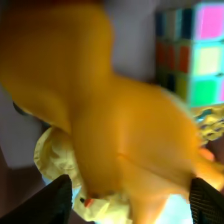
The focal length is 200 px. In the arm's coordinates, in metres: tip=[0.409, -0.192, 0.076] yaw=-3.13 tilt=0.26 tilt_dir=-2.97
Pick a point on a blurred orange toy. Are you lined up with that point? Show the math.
Blurred orange toy: pixel (119, 124)
Going straight down, the gripper lands at: (129, 184)
Gap right in the image ~ -0.004 m
Gap up in the image ~ 0.029 m
Image right, in the arm's axes = (cos(yaw), sin(yaw)) = (cos(-3.13), sin(-3.13)) = (-1.000, -0.012)
Image up, in the arm's axes = (-sin(yaw), cos(yaw)) = (0.012, -1.000)
Move = gap right * image right + gap up * image up = -0.004 * (-1.000, -0.012) + 0.029 * (0.012, -1.000) = (0.004, -0.029) m
Target = tip + move = (0.409, -0.192) + (0.004, -0.029) = (0.413, -0.221) m
Length of the move = sqrt(0.004**2 + (-0.029)**2) = 0.029 m
Lined up (within 0.02 m)? 0.029 >= 0.02, so no
